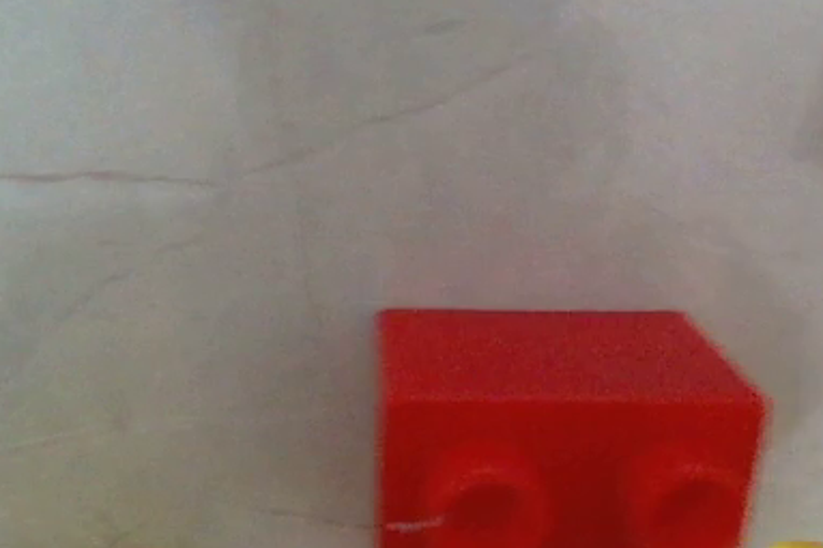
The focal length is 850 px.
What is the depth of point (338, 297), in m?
0.081
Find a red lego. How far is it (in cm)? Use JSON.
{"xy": [566, 454], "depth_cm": 6.8}
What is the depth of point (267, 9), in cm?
7.2
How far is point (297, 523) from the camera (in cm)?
8.8
